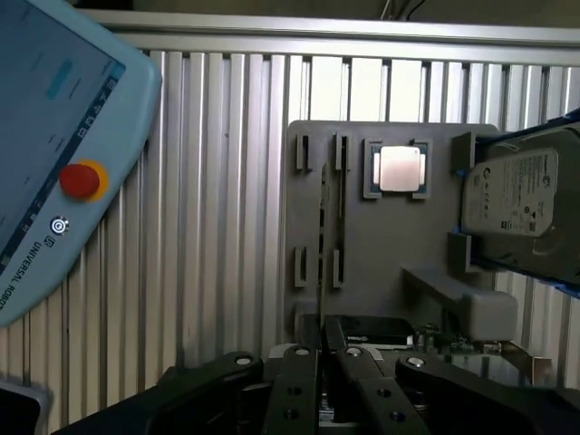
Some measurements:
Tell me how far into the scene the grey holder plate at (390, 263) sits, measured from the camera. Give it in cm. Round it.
35 cm.
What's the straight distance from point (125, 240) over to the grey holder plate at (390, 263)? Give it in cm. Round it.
27 cm.
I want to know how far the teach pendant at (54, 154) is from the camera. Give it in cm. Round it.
32 cm.
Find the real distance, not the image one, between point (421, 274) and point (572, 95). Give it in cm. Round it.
24 cm.
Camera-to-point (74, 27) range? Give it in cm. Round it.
31 cm.
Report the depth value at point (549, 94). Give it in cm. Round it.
36 cm.
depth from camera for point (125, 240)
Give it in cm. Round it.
36 cm.
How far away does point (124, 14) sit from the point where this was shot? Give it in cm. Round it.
35 cm.
